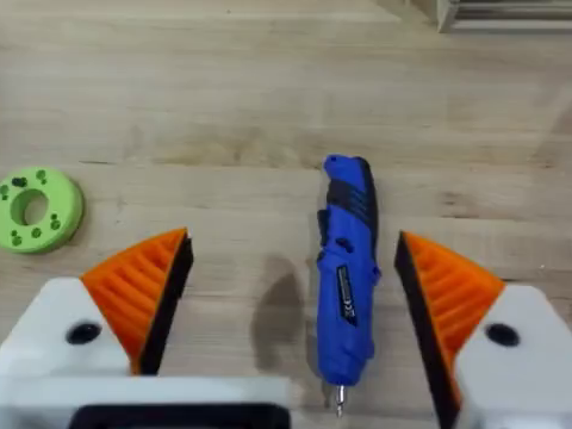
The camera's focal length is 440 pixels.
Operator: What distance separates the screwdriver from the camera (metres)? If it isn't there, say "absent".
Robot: approx. 0.369 meters
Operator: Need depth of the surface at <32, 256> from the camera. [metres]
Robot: approx. 0.434 meters
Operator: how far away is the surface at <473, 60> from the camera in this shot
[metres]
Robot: approx. 0.470 meters
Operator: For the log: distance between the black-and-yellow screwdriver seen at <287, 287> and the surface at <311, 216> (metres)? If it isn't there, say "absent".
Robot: absent
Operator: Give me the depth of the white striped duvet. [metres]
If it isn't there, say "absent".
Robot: absent
